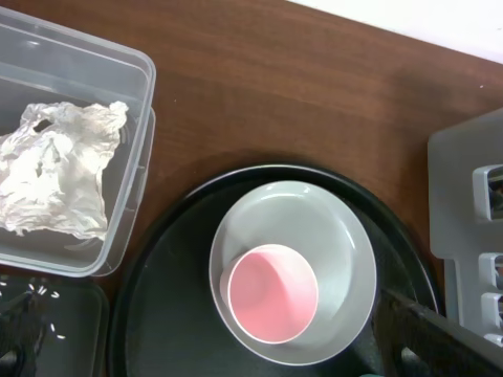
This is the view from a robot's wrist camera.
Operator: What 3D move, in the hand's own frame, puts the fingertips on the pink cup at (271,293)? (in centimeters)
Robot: Go 6.3 cm right, 18.0 cm down and 19.9 cm forward.
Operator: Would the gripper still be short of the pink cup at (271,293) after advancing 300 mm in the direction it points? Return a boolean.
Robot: False
